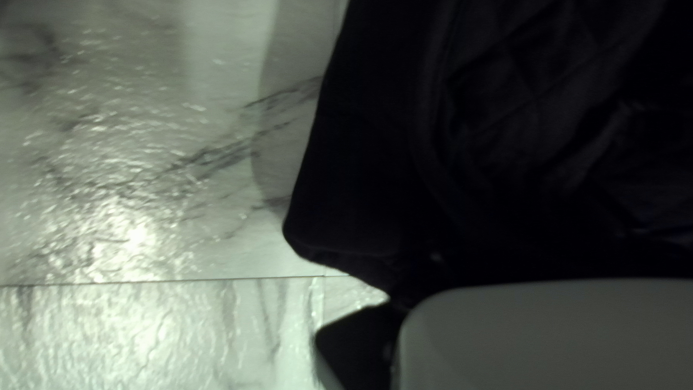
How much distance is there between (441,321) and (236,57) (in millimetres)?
139

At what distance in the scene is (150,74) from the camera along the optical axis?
158mm

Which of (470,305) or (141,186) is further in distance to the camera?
(141,186)

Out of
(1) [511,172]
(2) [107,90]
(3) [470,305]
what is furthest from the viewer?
(1) [511,172]

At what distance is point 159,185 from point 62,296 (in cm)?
6.5

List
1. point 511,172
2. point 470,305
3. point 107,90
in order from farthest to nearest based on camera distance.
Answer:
point 511,172 → point 107,90 → point 470,305

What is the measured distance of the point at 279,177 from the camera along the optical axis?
17.7cm

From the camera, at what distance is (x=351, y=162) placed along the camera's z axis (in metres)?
0.17

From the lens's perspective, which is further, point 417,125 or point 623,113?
point 623,113

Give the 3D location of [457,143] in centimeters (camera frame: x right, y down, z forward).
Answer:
(5.1, -2.8, 18.3)

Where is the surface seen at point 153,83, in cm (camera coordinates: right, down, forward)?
(-8.0, -4.9, 15.8)

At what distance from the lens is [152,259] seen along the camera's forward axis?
17.3 centimetres

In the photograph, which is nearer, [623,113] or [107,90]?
[107,90]

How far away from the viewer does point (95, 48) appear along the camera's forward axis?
0.498ft

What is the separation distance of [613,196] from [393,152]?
5.11 inches

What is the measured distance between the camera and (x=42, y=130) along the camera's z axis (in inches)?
6.08

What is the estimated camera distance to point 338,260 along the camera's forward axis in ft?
0.58

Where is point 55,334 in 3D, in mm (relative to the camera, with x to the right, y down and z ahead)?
(-129, 57, 171)

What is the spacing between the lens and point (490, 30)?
18.3 cm

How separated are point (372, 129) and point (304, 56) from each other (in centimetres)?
4.4

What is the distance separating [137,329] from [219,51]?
0.13 meters

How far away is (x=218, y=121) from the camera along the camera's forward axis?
166mm

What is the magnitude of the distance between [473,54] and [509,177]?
0.06 m
